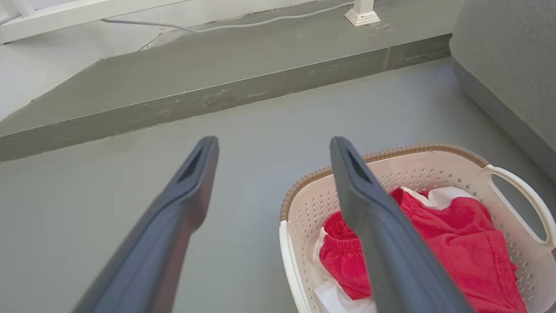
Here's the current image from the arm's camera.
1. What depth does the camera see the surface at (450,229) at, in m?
It's 0.381 m away.
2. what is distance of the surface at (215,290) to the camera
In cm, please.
Estimated at 44.9 cm.
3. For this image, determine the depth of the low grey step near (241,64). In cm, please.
The depth is 67.3 cm.
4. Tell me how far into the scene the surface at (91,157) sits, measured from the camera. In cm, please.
Roughly 63.0 cm from the viewpoint.
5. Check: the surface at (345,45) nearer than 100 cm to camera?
yep
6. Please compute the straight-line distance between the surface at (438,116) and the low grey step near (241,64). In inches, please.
Somewhere around 18.2 in.
